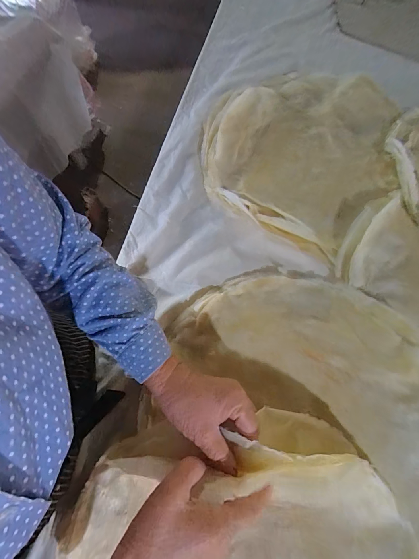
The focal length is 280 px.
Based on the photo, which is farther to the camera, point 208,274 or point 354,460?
point 208,274

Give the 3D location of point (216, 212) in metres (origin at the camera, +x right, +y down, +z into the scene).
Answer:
(0.013, -0.114, 0.482)

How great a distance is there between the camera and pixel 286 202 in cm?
47.9

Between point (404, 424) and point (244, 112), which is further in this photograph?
point (244, 112)

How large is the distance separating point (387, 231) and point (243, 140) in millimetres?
295

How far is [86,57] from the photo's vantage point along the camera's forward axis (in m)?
1.621

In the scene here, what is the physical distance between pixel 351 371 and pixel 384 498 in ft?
0.443

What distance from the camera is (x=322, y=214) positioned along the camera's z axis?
46.6 cm

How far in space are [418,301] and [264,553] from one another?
0.370m

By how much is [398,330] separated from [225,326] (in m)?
0.221

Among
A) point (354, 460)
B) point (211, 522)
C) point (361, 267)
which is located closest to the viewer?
point (211, 522)

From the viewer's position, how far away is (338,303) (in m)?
0.399

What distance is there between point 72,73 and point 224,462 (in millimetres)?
1156

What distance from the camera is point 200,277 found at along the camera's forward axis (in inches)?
17.11

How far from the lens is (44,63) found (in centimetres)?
84.3

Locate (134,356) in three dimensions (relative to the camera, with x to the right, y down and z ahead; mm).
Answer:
(-76, 77, 282)

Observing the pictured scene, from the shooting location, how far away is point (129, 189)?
1.483m

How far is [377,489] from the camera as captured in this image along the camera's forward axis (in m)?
0.309

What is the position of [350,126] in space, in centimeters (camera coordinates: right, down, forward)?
(27.1, -29.5, 54.1)

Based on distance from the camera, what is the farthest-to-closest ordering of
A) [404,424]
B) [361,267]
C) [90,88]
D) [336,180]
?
1. [90,88]
2. [336,180]
3. [361,267]
4. [404,424]

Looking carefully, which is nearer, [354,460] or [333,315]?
[354,460]

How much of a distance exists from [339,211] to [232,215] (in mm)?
177

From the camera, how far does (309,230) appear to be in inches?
16.80
